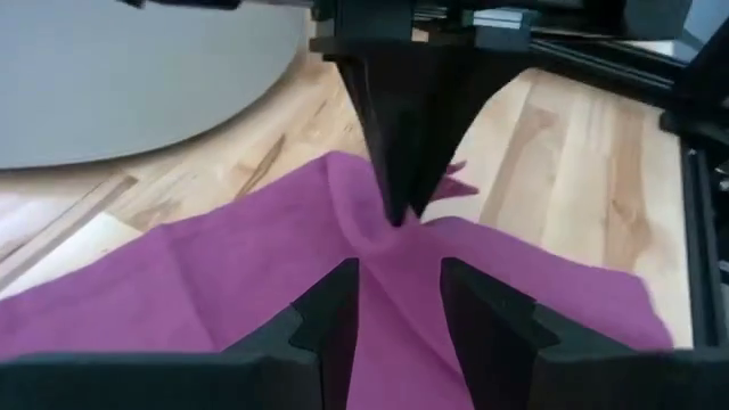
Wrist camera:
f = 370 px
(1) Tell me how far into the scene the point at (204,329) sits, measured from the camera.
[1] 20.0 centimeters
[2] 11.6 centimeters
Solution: 1
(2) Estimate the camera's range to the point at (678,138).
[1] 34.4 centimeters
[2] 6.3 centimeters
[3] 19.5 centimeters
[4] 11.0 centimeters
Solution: 1
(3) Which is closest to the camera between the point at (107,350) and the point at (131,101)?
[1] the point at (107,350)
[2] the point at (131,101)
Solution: 1
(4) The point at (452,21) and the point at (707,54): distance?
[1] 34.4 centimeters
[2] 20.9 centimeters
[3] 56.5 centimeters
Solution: 1
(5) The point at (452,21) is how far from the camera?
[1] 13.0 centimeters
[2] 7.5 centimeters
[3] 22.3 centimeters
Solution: 1
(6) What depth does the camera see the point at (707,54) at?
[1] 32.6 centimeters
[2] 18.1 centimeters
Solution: 1
